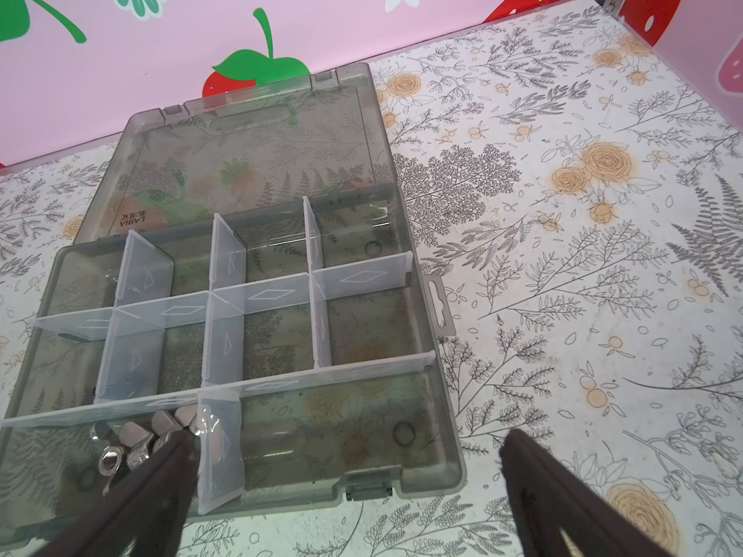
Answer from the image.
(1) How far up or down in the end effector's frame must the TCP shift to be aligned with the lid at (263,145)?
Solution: 0.046 meters up.
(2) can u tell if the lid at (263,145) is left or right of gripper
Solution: Left.
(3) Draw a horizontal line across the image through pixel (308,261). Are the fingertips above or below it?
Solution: Below.
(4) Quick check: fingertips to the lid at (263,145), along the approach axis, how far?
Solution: 0.319 meters.
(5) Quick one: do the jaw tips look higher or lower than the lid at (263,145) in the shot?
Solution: Lower.
